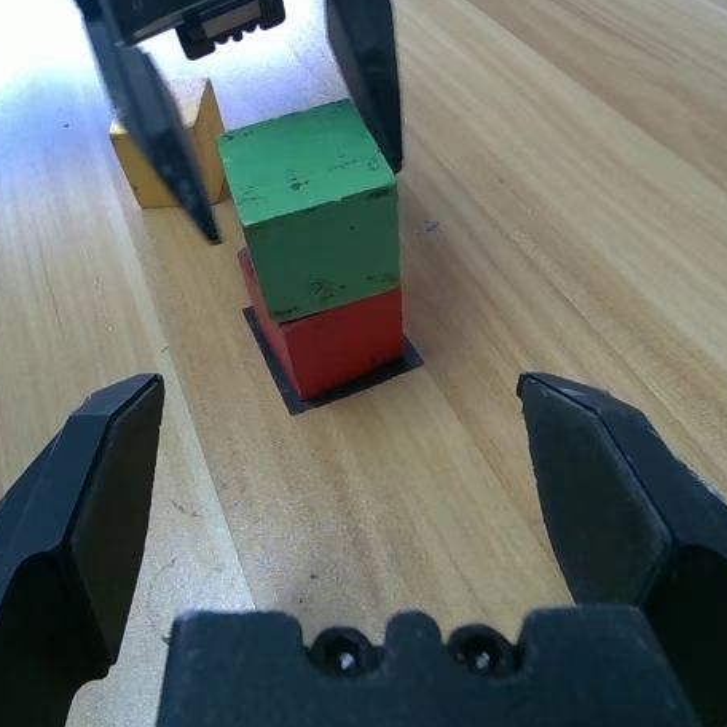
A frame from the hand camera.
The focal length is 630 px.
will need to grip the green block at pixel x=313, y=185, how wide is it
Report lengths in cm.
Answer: 3.9 cm
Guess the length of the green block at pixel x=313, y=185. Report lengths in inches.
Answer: 2.1 in
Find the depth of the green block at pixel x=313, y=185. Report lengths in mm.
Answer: 157 mm
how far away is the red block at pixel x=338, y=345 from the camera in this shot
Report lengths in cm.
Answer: 19.7 cm
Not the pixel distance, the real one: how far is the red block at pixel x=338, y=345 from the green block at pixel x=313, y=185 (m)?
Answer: 0.056 m
